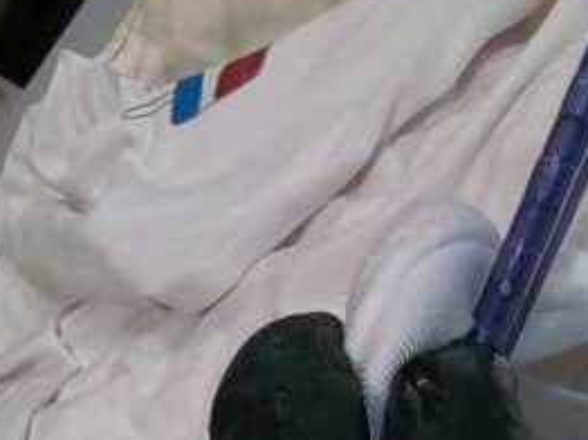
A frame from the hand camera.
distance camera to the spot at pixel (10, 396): 13.9in
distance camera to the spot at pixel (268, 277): 10.5in
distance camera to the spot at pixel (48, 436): 12.0in
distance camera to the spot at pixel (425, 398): 2.9in
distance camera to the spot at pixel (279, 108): 12.9in
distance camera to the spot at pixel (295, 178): 11.3in
